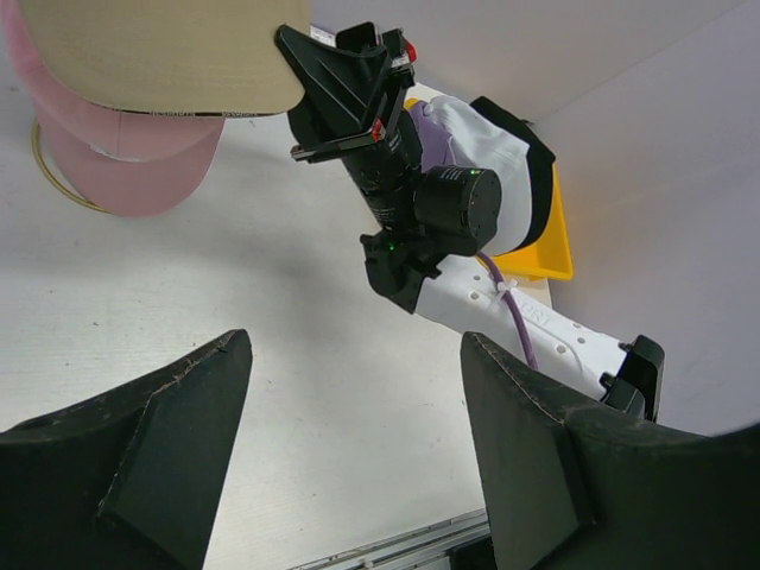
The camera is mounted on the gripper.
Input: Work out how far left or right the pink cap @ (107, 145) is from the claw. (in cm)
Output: left: 19.2 centimetres
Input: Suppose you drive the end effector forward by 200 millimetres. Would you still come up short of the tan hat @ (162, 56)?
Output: no
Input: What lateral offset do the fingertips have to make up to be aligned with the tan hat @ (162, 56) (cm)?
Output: left: 10.6 centimetres
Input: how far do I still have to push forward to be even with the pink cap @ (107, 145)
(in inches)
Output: roughly 8.5 inches
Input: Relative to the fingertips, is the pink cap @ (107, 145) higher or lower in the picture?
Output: higher
